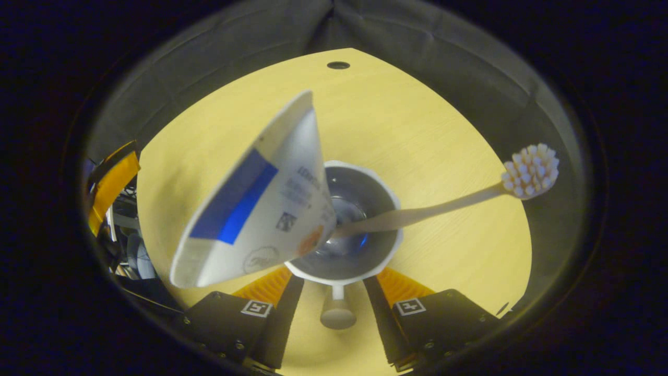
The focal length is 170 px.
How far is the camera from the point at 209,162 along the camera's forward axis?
21.6cm

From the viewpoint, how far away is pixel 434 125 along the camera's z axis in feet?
0.791

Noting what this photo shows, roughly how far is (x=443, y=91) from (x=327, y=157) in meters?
0.412

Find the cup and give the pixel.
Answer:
(366, 173)

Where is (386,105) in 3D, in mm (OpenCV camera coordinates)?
(91, -172, 248)

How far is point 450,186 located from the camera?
8.21 inches

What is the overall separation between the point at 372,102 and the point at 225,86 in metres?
0.367

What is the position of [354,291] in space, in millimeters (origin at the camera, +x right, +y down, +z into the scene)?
(24, 138, 171)

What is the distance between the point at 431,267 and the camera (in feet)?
0.581

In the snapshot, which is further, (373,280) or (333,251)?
(333,251)

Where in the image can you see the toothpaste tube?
(256, 220)

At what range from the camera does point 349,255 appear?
0.562 feet

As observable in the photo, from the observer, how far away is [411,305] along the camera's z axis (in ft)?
0.206

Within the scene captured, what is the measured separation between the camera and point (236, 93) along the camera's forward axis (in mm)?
261

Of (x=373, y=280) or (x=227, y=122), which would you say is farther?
(x=227, y=122)

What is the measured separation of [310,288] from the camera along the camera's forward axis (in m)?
0.172

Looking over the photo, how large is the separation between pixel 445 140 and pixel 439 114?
77 millimetres

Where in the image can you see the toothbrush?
(529, 171)

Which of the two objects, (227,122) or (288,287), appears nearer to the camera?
(288,287)

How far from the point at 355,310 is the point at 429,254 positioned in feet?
0.421
